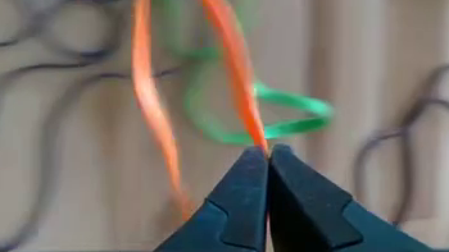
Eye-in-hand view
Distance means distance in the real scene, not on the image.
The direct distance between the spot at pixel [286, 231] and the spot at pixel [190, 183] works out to 117mm.
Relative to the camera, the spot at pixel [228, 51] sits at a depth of 192mm.
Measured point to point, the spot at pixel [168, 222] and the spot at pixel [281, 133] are 67mm apart.
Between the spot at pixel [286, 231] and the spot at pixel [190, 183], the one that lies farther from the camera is the spot at pixel [190, 183].
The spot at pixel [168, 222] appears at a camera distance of 195mm.
